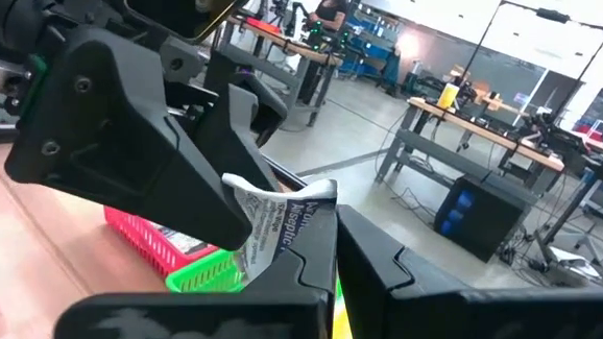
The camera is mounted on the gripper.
Next: point (x=170, y=253) or point (x=514, y=222), which is closer to the camera? Use a full sentence. -> Weighing point (x=170, y=253) against point (x=514, y=222) for camera distance, the nearer is point (x=170, y=253).
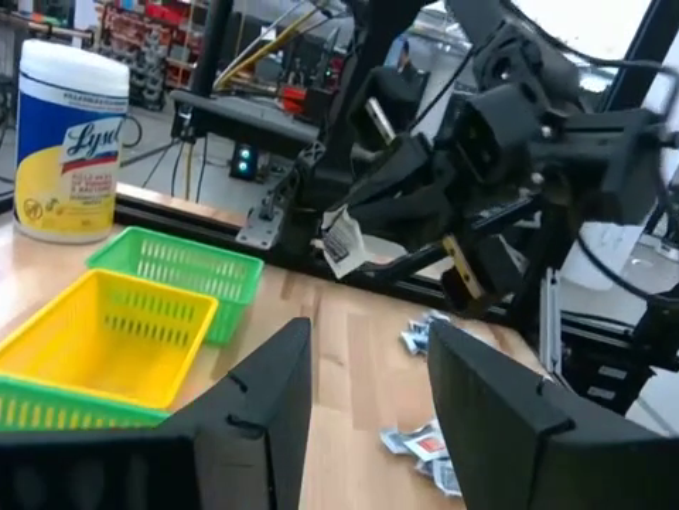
Next: point (x=133, y=44) or point (x=426, y=214), which is closer to the camera? Use a full sentence. -> Weighing point (x=133, y=44) against point (x=426, y=214) for camera distance, the nearer is point (x=426, y=214).
